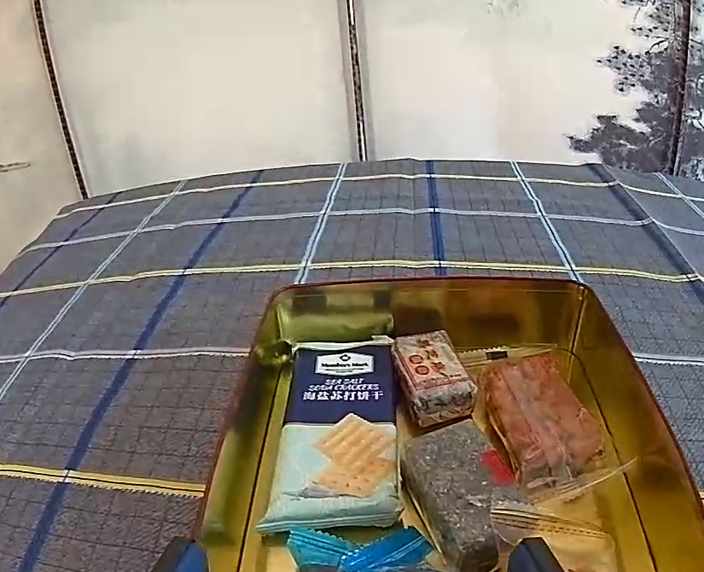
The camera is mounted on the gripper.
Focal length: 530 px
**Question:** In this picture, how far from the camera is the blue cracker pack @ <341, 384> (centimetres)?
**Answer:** Approximately 26.2 cm.

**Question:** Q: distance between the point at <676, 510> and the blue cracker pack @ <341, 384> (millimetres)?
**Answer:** Somewhere around 169 mm.

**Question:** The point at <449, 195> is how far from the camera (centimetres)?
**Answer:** I'd estimate 53.5 cm.

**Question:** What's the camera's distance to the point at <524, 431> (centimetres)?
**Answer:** 22.0 cm or so.

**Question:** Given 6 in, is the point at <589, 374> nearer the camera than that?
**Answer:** no

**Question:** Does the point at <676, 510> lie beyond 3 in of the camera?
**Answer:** yes

